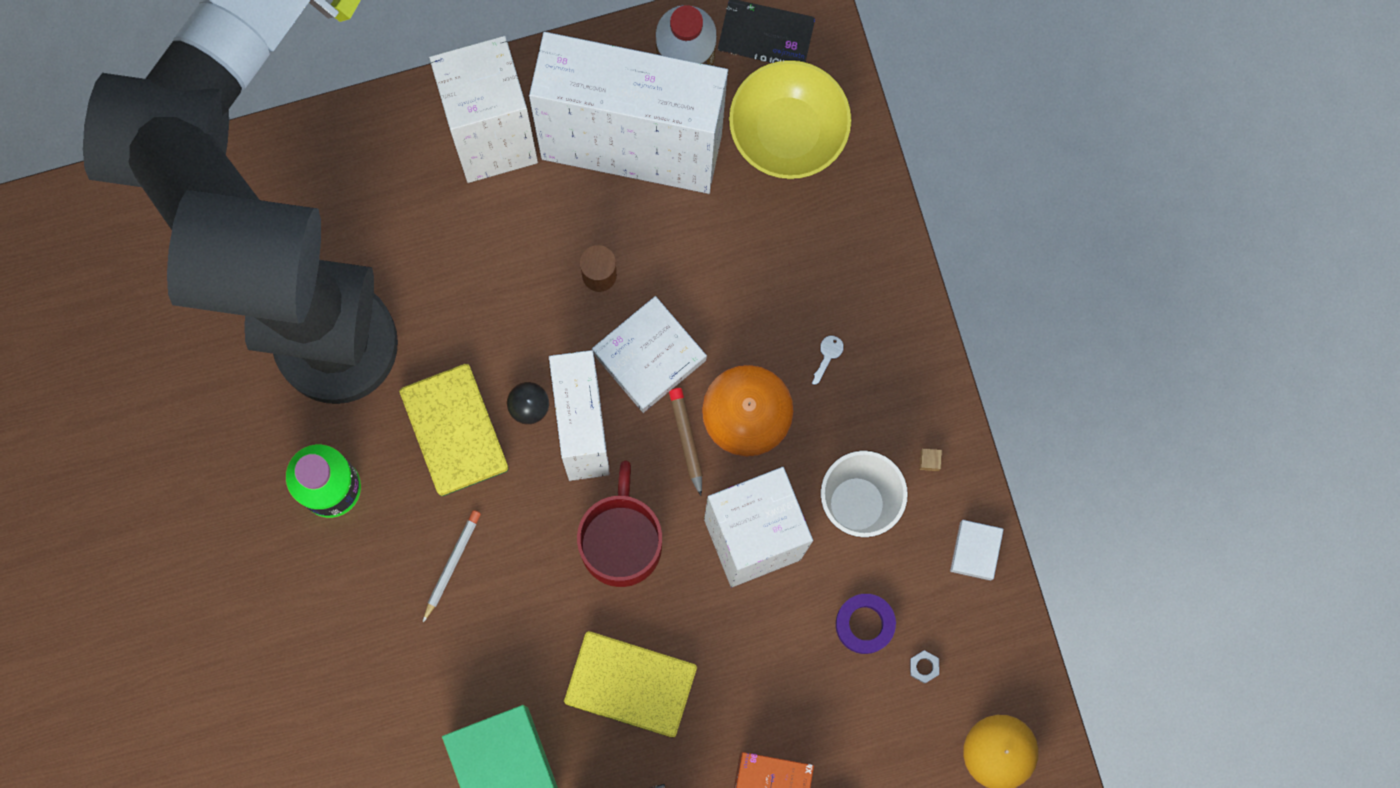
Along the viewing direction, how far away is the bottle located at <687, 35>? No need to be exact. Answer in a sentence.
Along the camera's viewing axis, the bottle located at <687, 35> is 223 centimetres out.
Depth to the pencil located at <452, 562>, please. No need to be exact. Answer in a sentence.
The distance from the camera to the pencil located at <452, 562> is 228 centimetres.
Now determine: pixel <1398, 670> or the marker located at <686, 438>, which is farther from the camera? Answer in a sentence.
Of the two, pixel <1398, 670> and the marker located at <686, 438>, the farther is pixel <1398, 670>.
